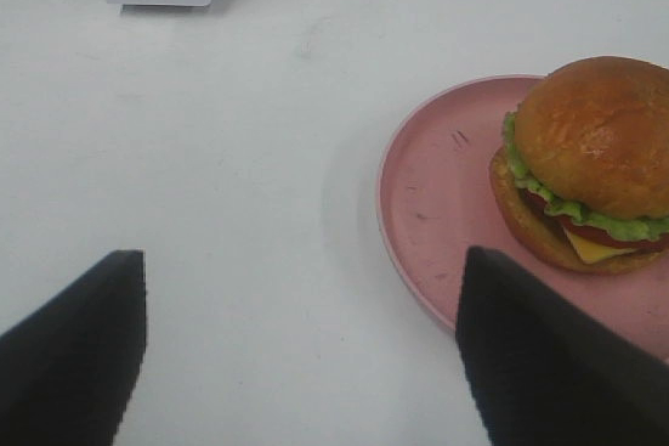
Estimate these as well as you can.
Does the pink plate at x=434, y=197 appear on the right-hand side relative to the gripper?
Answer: Yes
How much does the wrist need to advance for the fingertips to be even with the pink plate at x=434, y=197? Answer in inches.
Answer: 9.7 in
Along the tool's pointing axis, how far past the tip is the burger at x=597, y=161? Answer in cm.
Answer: 16.0 cm
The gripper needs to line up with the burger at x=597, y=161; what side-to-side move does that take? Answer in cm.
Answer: Right: 14.3 cm
